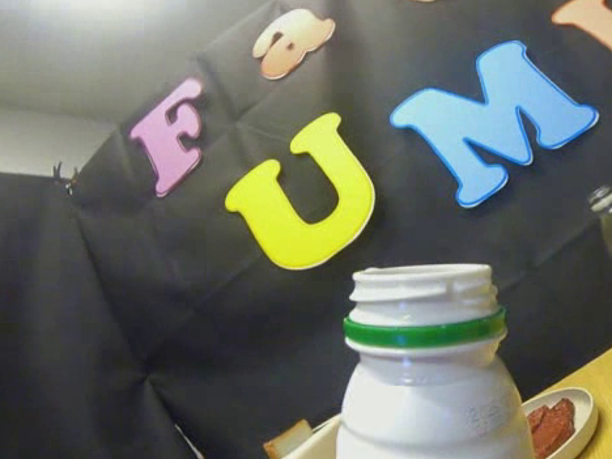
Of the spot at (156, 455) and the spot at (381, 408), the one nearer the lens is the spot at (381, 408).
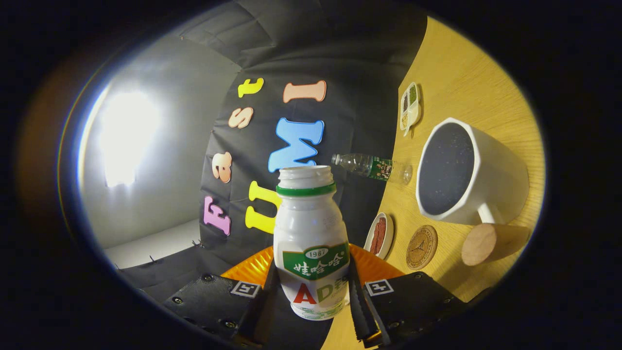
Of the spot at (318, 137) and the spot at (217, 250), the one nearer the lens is the spot at (318, 137).
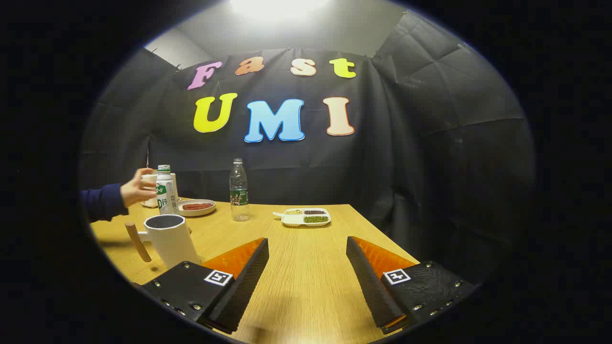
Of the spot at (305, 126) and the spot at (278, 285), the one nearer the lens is the spot at (278, 285).
